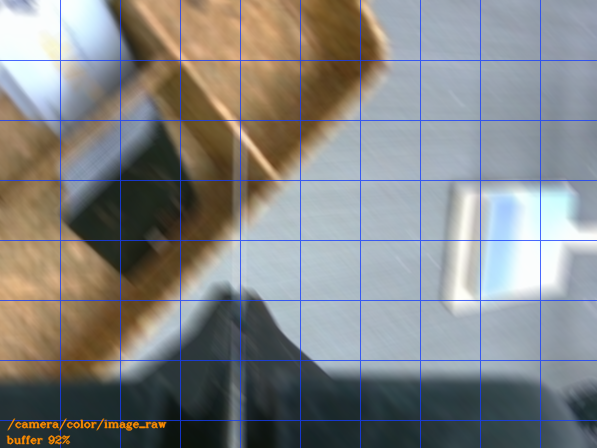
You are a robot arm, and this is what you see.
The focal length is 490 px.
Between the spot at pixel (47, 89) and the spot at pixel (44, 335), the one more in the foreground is the spot at pixel (47, 89).
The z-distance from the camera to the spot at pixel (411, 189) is 39 cm.
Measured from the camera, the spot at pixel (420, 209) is 40 cm away.
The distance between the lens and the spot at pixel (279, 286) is 34 cm.
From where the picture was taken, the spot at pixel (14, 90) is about 22 cm away.
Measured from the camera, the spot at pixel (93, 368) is 22 cm away.
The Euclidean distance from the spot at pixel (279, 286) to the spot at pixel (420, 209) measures 14 cm.
